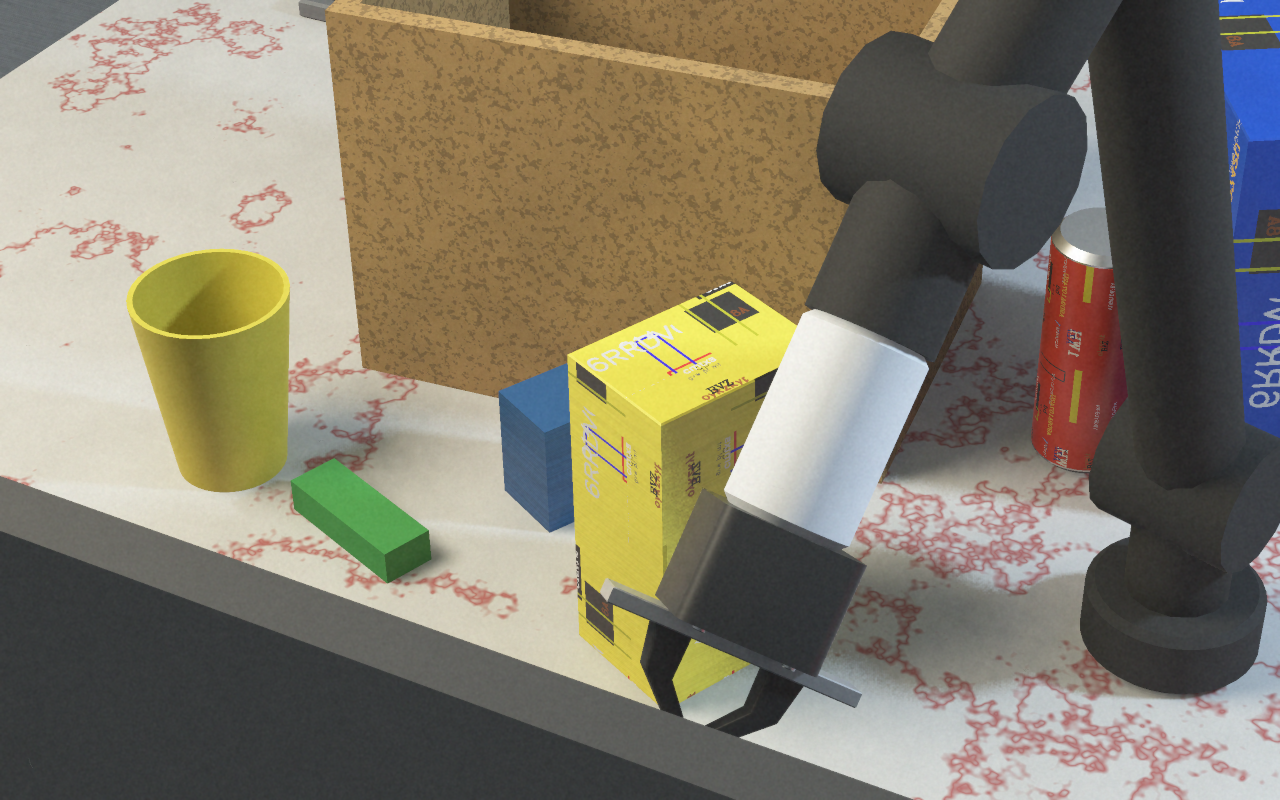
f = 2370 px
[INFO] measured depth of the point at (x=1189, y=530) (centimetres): 104
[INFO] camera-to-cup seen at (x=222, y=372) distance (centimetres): 118
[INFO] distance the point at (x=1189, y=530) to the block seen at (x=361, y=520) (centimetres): 40
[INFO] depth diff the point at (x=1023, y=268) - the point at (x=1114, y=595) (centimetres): 29
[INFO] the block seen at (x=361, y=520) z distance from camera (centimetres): 118
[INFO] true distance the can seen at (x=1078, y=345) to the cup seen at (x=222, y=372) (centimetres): 43
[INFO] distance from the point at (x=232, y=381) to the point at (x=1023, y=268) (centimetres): 48
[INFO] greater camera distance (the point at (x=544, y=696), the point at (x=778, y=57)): point at (x=778, y=57)
